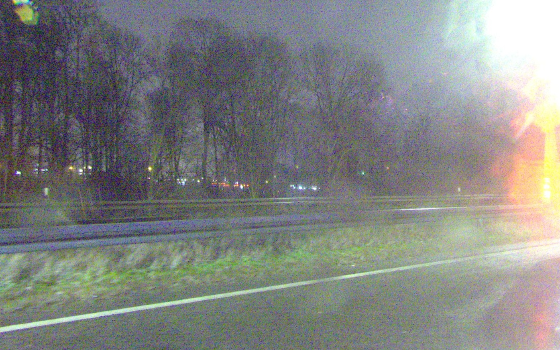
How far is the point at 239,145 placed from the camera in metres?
23.3

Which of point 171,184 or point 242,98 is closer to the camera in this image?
point 171,184

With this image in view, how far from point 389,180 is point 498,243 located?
59.2 metres

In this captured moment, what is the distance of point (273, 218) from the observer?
23.0 ft

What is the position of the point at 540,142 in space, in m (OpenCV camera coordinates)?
(4.92, -0.58, 7.67)

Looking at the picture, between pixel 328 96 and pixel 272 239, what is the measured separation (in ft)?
63.4

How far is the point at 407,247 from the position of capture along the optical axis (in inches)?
307

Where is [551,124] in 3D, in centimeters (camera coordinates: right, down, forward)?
(507, -91, 759)

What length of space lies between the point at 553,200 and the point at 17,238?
8830mm

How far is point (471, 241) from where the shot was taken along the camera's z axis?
8.75 metres

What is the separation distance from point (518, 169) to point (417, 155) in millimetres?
22528

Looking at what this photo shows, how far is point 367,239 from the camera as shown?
26.6ft

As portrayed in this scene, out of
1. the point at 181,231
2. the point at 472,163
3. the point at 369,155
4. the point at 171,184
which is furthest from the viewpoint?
the point at 472,163

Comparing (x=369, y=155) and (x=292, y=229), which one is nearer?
(x=292, y=229)

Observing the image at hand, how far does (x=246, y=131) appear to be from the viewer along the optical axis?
27.2 metres

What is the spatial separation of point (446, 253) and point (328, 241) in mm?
2218

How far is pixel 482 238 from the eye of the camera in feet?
30.4

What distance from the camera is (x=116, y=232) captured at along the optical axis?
5553 mm

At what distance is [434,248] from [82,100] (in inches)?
1446

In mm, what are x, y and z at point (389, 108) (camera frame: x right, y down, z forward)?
(11668, -6768, 42745)

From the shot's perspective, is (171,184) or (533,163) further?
(171,184)

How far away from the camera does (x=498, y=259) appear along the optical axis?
7.21m

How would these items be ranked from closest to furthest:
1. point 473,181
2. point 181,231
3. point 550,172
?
1. point 181,231
2. point 550,172
3. point 473,181
